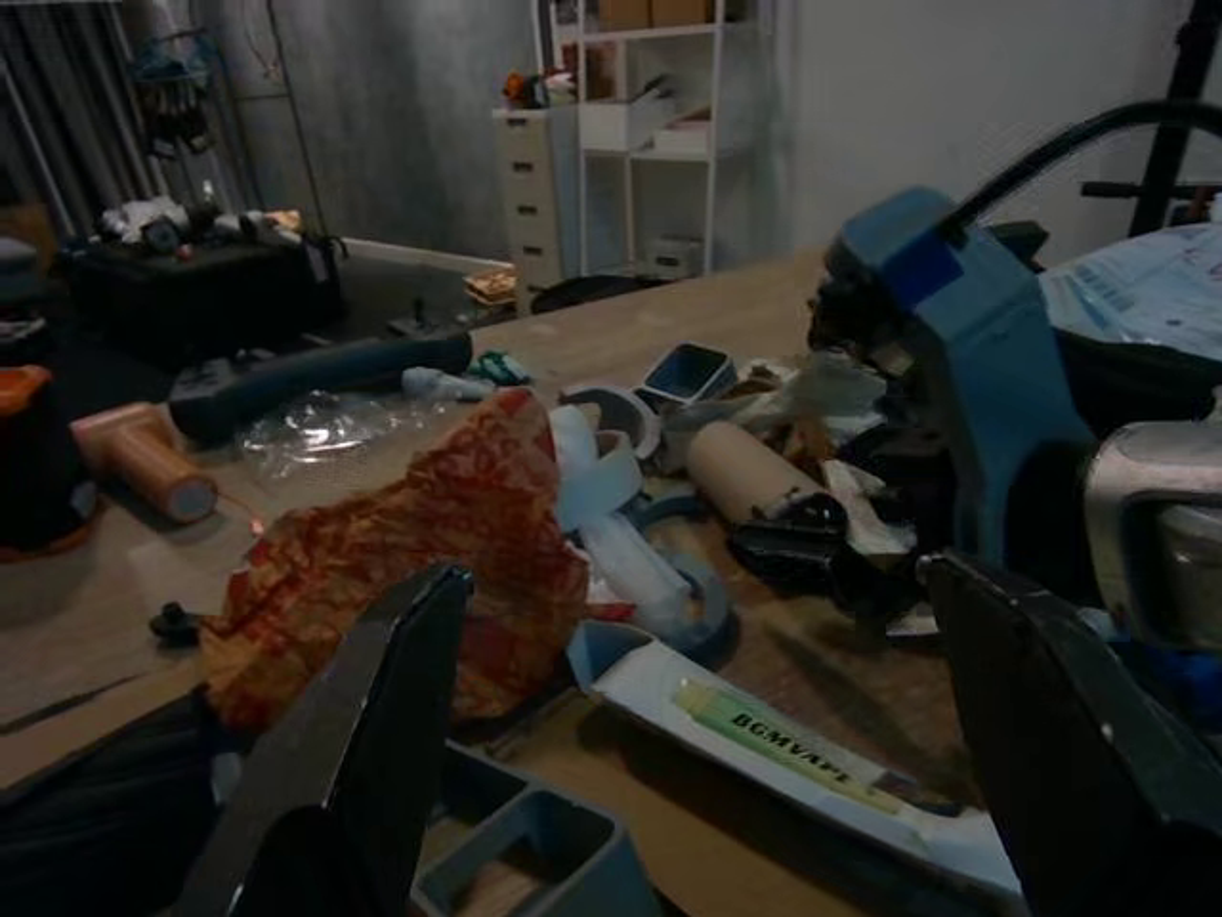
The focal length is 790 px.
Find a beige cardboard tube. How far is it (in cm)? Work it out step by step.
Location: (736, 469)
Endpoints: (722, 513), (768, 449)
Size in the image = sqrt((768 - 722)**2 + (513 - 449)**2) = 79 px
Real size ~ 4.0 cm
Distance from the camera = focal length * real size / size in the image = 790 * 4.0 / 79 = 40.0 cm
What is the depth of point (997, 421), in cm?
23.2
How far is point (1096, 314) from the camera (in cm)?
43.2
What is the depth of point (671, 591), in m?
0.32
